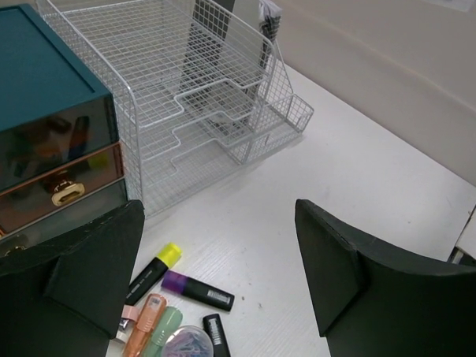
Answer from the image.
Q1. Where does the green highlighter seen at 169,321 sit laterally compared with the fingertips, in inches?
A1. Left: 2.8 inches

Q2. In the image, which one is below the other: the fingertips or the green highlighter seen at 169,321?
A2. The green highlighter seen at 169,321

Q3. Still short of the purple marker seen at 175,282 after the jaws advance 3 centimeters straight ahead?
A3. Yes

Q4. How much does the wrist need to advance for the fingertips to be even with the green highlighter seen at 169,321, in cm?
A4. 2.0 centimeters

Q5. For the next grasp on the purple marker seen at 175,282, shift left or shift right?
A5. Left

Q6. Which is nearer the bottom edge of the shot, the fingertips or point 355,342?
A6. Point 355,342

